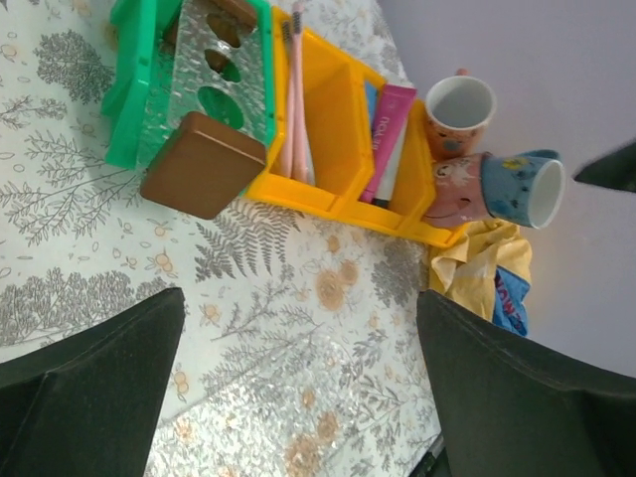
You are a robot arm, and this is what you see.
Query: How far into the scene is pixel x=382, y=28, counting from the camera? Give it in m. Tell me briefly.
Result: Roughly 0.730m.
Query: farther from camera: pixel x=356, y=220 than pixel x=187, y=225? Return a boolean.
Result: True
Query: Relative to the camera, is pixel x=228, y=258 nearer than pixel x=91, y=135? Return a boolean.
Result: False
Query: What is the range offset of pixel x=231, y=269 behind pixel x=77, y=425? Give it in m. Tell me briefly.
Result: By about 0.312m.
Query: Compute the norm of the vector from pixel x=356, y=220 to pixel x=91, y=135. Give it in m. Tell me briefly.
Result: Straight line: 0.276m.
